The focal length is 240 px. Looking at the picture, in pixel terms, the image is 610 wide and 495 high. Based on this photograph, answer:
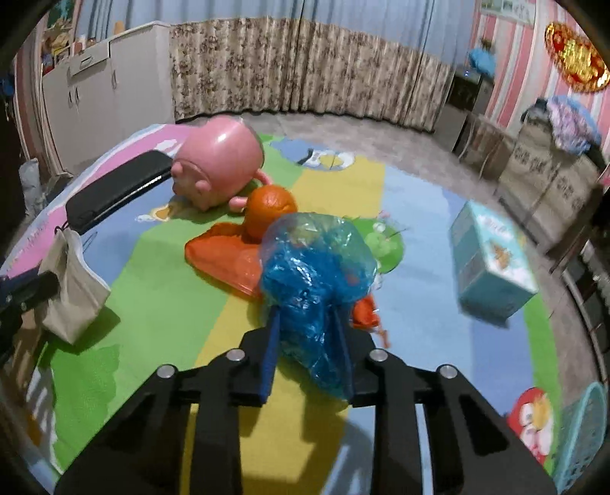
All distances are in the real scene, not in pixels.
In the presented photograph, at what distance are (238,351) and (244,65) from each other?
7.188 feet

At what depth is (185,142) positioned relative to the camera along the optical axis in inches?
7.06

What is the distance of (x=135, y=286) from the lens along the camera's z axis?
0.143 meters

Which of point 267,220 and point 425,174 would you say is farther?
point 425,174

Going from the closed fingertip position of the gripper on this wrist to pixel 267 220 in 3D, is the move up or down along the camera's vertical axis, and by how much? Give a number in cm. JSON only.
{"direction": "up", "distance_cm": 5.8}

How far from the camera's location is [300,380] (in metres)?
0.123

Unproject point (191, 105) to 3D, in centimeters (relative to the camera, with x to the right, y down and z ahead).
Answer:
(-100.0, -126.0, 158.2)

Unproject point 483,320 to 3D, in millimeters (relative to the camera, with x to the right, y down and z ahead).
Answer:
(161, 63, 160)

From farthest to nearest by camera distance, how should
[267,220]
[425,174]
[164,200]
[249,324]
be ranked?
[425,174] > [164,200] > [267,220] > [249,324]

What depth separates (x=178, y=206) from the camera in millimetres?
206

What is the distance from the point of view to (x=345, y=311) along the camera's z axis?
0.112 m

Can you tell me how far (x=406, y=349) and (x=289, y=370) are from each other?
0.081 metres

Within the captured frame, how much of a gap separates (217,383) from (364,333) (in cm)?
6.2

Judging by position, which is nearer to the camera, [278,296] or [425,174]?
[278,296]

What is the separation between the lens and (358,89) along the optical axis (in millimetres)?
1906

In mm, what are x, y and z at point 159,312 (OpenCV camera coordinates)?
(-101, 43, 135)

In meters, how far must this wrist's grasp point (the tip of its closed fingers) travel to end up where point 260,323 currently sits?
0.035

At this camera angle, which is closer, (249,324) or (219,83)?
(249,324)

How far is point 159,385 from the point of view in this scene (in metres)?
0.055

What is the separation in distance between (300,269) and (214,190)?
11.8 cm

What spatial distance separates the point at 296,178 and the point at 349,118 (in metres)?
2.299

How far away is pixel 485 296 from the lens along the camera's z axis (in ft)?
0.514

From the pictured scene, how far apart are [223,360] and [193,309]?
3.34 inches

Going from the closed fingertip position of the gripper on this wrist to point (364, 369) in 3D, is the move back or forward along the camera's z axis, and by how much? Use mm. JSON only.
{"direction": "back", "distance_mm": 57}

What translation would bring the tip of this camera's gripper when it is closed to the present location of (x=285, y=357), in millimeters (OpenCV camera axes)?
(-14, 29, 2)

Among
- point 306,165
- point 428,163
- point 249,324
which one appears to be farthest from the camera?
point 428,163

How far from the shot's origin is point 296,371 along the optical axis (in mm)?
127
